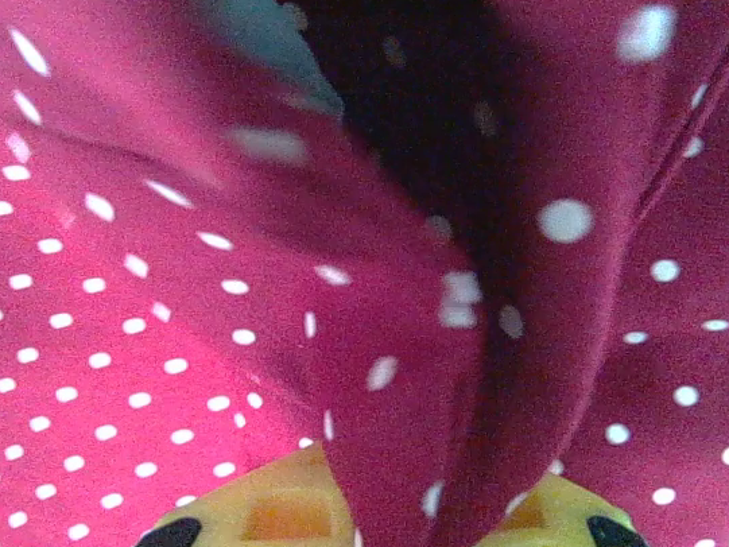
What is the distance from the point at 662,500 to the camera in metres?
0.100

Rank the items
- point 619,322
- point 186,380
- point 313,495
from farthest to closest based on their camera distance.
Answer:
point 186,380
point 619,322
point 313,495

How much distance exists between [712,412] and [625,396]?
16 millimetres

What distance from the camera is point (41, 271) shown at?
0.362 ft

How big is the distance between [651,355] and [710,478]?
1.06 inches

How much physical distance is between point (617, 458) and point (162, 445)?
0.310ft

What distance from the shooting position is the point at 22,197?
0.346 feet

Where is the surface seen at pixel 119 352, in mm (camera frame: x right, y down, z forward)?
(-52, 17, 114)

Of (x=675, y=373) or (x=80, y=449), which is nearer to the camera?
(x=675, y=373)

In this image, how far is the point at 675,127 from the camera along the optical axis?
0.251 ft

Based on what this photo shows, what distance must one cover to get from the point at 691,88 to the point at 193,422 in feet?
0.366

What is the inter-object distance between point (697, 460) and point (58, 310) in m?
0.130

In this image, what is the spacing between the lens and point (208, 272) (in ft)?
0.304

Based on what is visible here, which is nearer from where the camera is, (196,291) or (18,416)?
(196,291)

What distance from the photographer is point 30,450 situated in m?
0.119

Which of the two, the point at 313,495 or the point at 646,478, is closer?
the point at 313,495

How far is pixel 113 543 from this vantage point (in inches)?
4.87

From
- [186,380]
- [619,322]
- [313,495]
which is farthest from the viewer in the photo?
[186,380]

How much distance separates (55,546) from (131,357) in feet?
0.163

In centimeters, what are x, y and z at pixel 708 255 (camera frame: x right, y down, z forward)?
(5.8, -0.3, 8.7)

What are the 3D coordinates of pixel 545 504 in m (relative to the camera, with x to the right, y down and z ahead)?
(0.023, 0.029, 0.066)

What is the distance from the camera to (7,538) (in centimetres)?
12.2

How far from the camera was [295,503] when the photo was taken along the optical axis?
0.238ft
